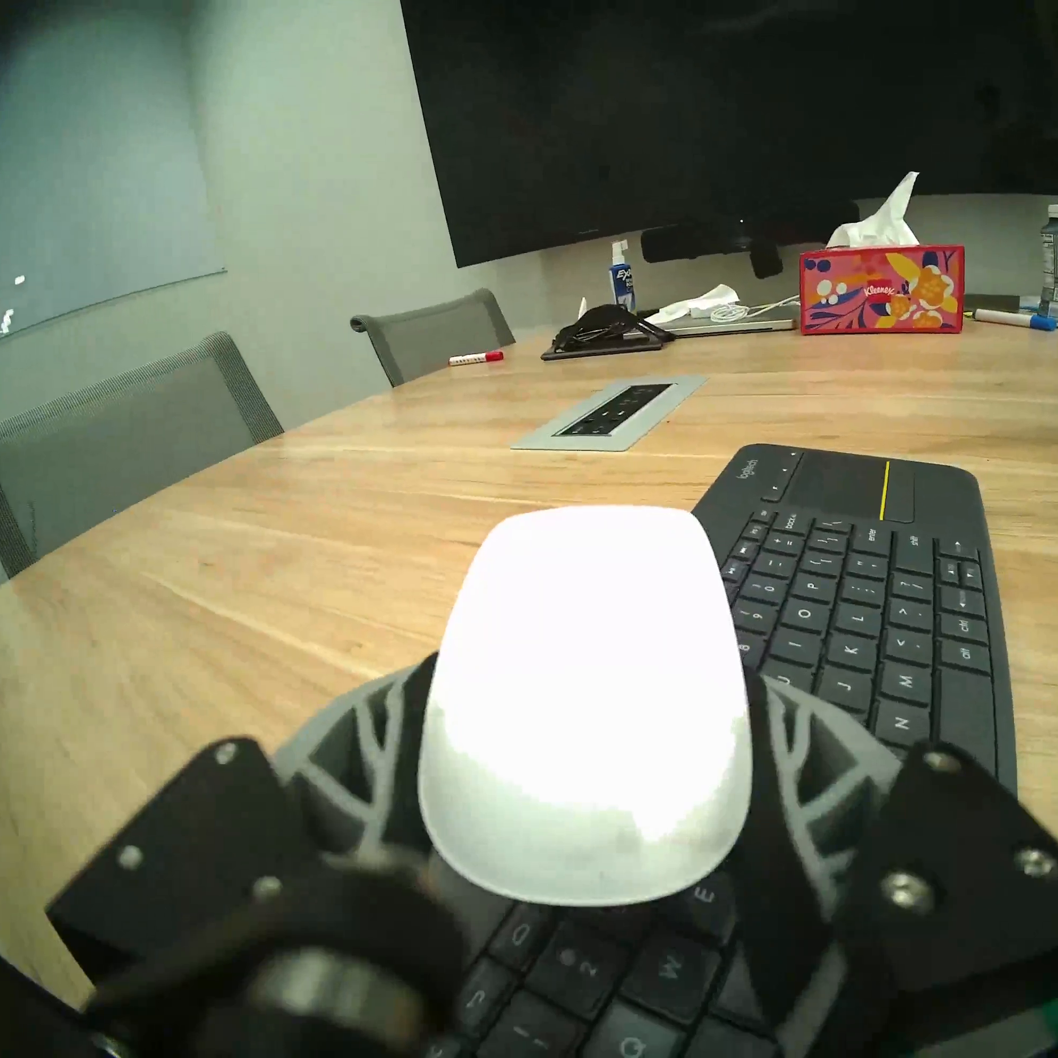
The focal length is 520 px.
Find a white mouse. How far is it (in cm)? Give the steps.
Position in the image: (587, 736)
Endpoints: (427, 706), (746, 706)
Size in the image = 746 − 427 = 319 px
Physical size ≈ 6.1 cm
Distance = focal length × physical size ÷ size in the image = 520 × 6.1 ÷ 319 = 9.9 cm
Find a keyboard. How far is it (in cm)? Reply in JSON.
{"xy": [853, 560], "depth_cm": 21.1}
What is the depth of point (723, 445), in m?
0.40
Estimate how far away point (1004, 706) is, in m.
0.14
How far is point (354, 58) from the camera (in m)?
1.36
